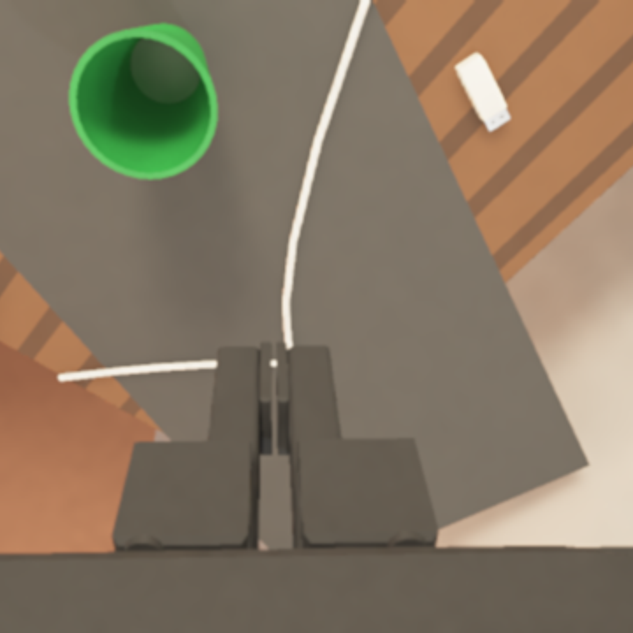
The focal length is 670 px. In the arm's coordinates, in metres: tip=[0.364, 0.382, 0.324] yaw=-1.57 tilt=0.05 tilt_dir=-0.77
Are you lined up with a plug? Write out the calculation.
Plug: at (482, 92)
Going straight down, the gripper lands at: (253, 84)
Offset right in the image: about 0.141 m
Offset up in the image: about -0.004 m
Image right, in the arm's axes = (cos(yaw), sin(yaw)) = (cos(-1.57), sin(-1.57)) = (0.001, -1.000)
Image up, in the arm's axes = (-sin(yaw), cos(yaw)) = (1.000, 0.001)
Move = offset right * image right + offset up * image up = 0.141 * (0.001, -1.000) + (-0.004) * (1.000, 0.001) = (-0.004, -0.141) m
Goal = tip + move = (0.364, 0.382) + (-0.004, -0.141) = (0.360, 0.241) m
Length of the move = sqrt((-0.004)^2 + (-0.141)^2) = 0.141 m
Lined up (within 0.02 m)? 0.141 >= 0.02, so no
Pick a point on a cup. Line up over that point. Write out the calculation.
Cup: at (145, 101)
Going straight down, the gripper lands at: (253, 84)
Offset right in the image: about -0.066 m
Offset up in the image: about -0.006 m
Image right, in the arm's axes = (cos(yaw), sin(yaw)) = (cos(-1.57), sin(-1.57)) = (0.001, -1.000)
Image up, in the arm's axes = (-sin(yaw), cos(yaw)) = (1.000, 0.001)
Move = offset right * image right + offset up * image up = -0.066 * (0.001, -1.000) + (-0.006) * (1.000, 0.001) = (-0.006, 0.066) m
Goal = tip + move = (0.364, 0.382) + (-0.006, 0.066) = (0.358, 0.448) m
Length of the move = sqrt((-0.006)^2 + 0.066^2) = 0.066 m
Already lined up (within 0.02 m)? 0.066 >= 0.02, so no
